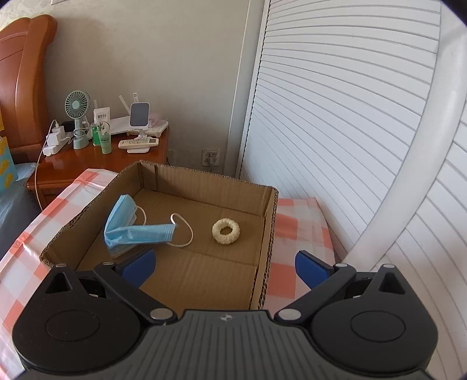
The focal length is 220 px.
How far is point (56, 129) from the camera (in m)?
0.60
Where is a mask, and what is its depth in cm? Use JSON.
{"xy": [131, 231], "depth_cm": 24.8}
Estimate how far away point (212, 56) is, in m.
0.75
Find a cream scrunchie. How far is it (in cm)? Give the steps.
Position in the image: (225, 231)
Opposite edges: (212, 231), (240, 231)
Size in the image = 240 - 212 = 28 px
Real size: about 4.3 cm
Distance = focal length * real size / size in the image = 220 * 4.3 / 28 = 33.8 cm
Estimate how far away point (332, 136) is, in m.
0.39
